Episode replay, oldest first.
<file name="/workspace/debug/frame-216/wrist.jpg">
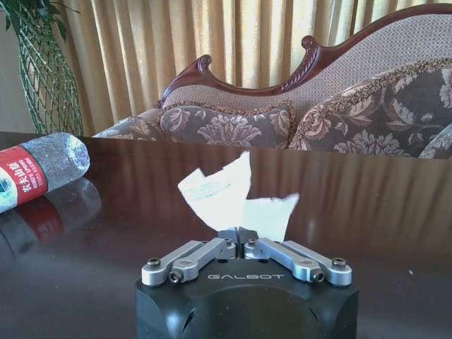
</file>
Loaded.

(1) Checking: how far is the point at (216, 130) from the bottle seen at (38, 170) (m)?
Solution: Around 1.13m, point to point.
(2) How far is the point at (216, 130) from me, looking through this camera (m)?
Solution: About 1.40m.
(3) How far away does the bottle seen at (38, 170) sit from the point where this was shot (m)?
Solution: I'd say 0.30m.
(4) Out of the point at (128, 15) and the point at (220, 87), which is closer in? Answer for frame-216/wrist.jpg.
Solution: The nearer one is the point at (220, 87).
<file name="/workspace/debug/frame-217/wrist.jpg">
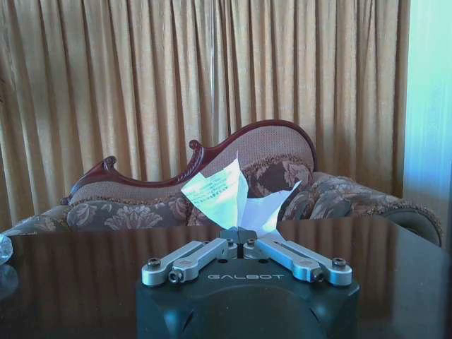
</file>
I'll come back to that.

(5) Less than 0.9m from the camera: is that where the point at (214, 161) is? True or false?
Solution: False.
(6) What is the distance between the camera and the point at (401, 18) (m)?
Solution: That's 2.27m.
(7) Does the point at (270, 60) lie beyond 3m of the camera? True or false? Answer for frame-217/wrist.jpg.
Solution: False.
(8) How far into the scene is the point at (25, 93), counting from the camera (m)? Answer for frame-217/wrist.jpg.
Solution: The point at (25, 93) sits about 2.22m away.
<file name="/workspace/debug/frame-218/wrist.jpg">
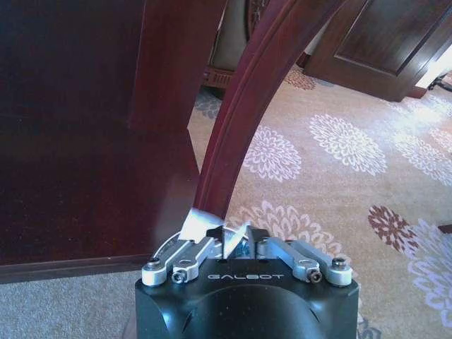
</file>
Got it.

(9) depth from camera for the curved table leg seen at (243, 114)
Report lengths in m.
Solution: Estimated at 0.46m.
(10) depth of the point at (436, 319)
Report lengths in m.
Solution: The depth is 0.83m.
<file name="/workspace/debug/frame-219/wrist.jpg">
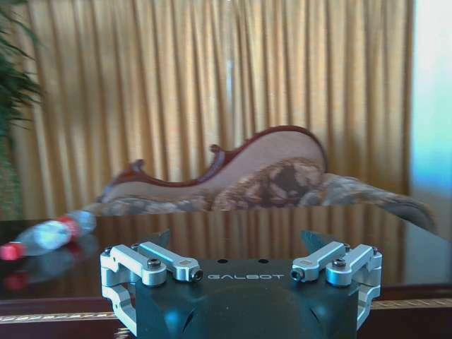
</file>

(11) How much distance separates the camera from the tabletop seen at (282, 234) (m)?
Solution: I'd say 0.65m.
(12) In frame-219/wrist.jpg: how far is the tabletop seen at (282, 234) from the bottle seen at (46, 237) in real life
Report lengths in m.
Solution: Estimated: 0.52m.
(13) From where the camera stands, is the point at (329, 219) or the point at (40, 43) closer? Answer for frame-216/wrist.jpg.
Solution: The point at (329, 219) is in front.
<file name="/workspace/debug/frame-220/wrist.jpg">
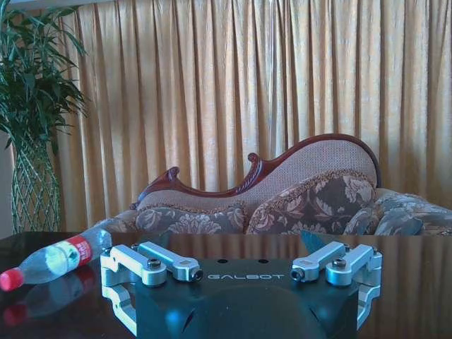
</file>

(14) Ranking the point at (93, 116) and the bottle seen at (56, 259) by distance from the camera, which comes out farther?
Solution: I'd go with the point at (93, 116).
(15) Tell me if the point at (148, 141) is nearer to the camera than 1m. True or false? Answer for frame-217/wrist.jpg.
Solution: False.
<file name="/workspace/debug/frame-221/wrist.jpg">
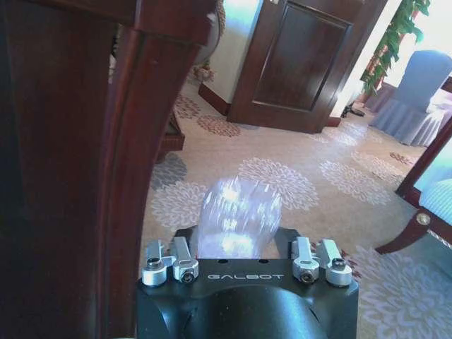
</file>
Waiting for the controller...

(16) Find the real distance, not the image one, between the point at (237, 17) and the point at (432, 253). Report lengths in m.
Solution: Straight line: 1.76m.
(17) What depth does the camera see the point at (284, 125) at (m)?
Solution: It's about 2.11m away.
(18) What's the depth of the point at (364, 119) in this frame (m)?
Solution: About 3.23m.
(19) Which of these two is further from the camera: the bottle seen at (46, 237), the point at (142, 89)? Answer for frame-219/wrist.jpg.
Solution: The point at (142, 89), it's more distant.
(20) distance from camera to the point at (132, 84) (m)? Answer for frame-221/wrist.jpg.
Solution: I'd say 0.28m.
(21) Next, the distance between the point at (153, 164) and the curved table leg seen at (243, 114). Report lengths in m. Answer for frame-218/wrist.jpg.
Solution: Roughly 0.40m in a straight line.
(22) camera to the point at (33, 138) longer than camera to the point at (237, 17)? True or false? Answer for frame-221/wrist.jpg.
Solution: False.
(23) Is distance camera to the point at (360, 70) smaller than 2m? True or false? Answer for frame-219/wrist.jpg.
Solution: False.
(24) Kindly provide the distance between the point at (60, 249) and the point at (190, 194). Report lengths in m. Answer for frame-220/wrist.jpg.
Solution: The distance is about 1.42m.
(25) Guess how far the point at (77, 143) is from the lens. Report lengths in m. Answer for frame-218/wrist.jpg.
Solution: Maybe 0.72m.
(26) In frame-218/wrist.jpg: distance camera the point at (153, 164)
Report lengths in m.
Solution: I'd estimate 0.77m.
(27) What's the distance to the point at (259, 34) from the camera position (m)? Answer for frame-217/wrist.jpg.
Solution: Maybe 2.27m.
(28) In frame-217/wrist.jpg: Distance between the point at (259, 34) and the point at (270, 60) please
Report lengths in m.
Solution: Best guess: 0.22m.
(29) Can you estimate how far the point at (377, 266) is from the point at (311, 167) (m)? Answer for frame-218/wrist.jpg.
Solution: Best guess: 0.43m.
